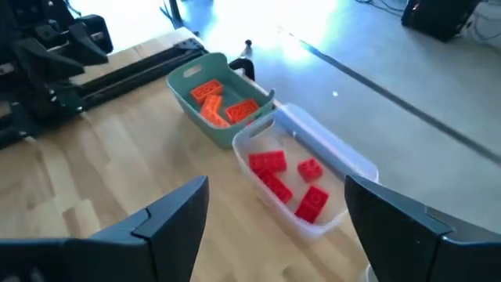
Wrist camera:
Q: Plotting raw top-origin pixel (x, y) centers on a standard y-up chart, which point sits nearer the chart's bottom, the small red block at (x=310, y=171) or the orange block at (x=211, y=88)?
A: The orange block
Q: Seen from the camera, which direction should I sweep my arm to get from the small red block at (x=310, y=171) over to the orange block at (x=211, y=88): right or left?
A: Left
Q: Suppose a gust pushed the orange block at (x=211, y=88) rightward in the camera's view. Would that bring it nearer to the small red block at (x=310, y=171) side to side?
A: Yes
